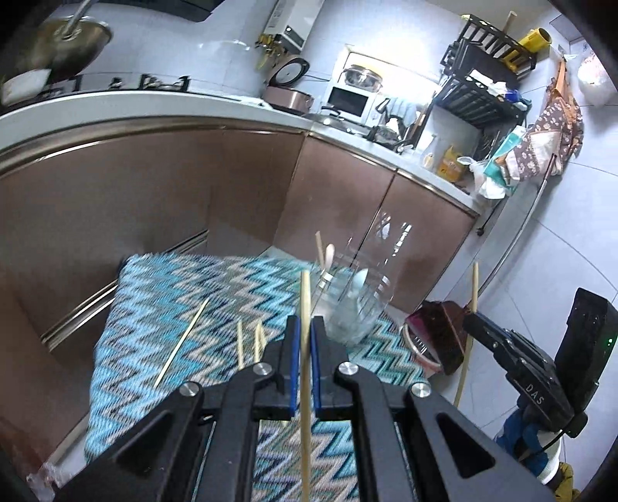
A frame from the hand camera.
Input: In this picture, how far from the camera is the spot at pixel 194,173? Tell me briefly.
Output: 49.6 cm or so.
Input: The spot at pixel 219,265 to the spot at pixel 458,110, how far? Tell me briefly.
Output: Estimated: 153.6 cm.
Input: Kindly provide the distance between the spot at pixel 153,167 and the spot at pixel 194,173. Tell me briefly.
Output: roughly 13.4 cm
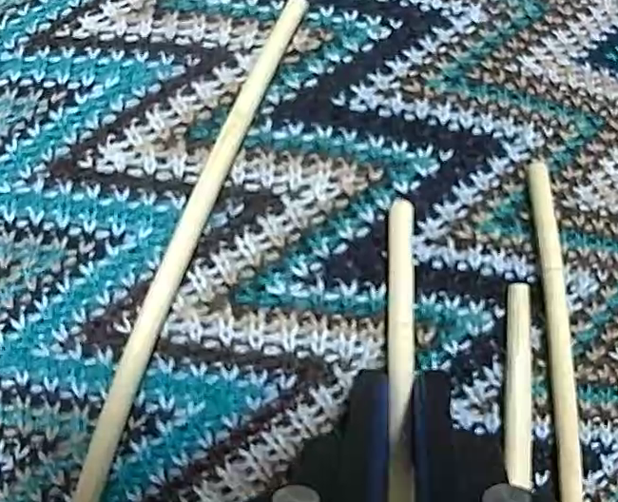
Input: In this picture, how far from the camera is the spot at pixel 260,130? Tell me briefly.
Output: 13.4 cm or so.
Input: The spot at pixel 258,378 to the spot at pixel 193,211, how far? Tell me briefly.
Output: Estimated: 3.8 cm.
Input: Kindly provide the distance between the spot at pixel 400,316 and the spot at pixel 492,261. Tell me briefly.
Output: roughly 2.7 cm
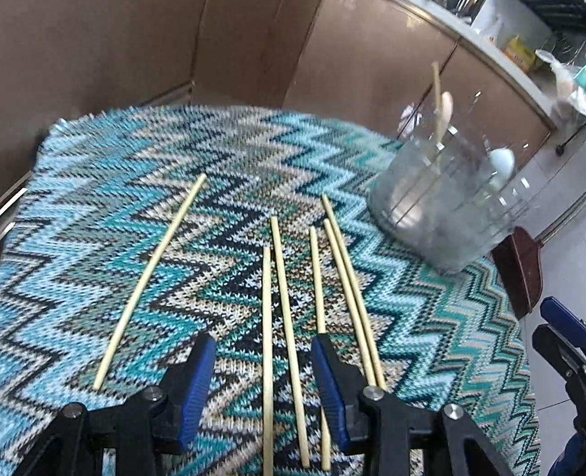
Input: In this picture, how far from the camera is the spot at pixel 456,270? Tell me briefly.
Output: 27.5 cm or so.
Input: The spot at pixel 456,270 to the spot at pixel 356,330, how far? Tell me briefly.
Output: Estimated: 15.8 cm.
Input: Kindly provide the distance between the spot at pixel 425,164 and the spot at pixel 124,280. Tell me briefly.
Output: roughly 25.5 cm
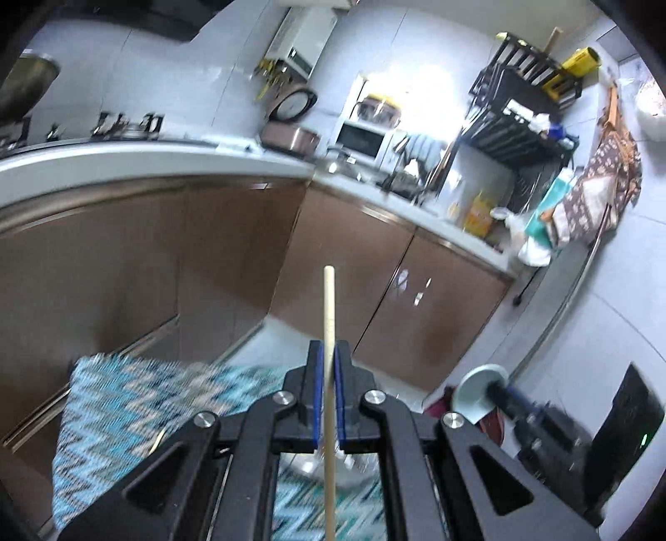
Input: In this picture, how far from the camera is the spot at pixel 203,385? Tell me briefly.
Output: 36.6 cm or so.
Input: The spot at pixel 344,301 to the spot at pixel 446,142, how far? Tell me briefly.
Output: Estimated: 109.1 cm.
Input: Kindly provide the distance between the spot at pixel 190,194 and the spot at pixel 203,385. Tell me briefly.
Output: roughly 35.0 cm
